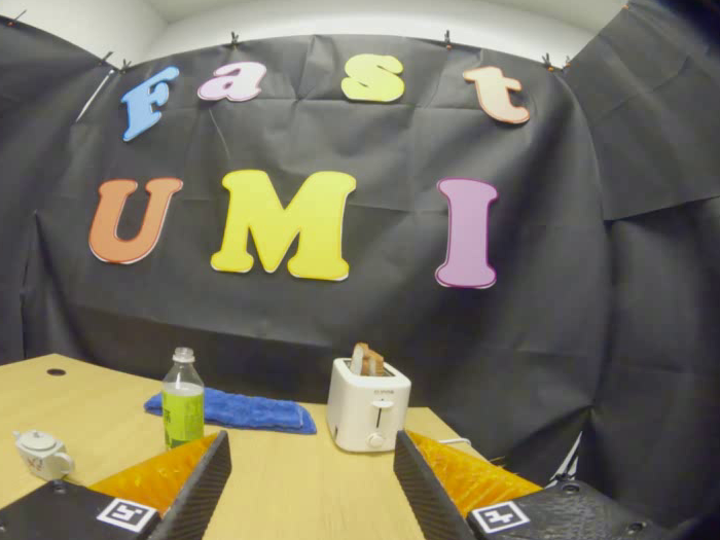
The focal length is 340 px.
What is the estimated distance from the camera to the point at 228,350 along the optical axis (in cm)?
76.9

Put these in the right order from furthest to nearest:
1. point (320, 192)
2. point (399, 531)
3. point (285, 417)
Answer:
point (320, 192) → point (285, 417) → point (399, 531)

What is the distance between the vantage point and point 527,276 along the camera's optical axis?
747 millimetres

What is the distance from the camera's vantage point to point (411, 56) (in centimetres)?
93.2

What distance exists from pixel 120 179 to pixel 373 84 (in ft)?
3.045

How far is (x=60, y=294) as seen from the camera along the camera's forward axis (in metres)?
0.804

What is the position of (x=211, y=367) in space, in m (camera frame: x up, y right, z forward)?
(-0.288, -0.383, 0.766)

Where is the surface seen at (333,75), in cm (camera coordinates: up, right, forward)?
(74.1, -6.2, 92.8)

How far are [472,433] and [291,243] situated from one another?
72.3 cm

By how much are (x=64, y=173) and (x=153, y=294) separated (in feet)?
2.760

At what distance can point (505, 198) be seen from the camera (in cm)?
77.6

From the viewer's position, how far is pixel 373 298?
77.4cm

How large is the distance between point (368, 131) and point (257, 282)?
0.571 m

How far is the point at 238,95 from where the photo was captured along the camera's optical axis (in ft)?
3.047

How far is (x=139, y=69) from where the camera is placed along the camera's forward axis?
3.324ft

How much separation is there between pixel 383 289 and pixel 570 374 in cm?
55.6

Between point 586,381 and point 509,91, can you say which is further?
point 509,91

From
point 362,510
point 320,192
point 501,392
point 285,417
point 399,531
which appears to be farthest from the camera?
point 320,192

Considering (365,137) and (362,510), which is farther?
(365,137)

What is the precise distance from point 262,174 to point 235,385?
650mm

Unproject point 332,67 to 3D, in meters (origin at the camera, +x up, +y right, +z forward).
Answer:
(0.798, -0.065, 0.940)

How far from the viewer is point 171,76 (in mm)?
984

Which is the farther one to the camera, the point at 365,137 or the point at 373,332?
the point at 365,137
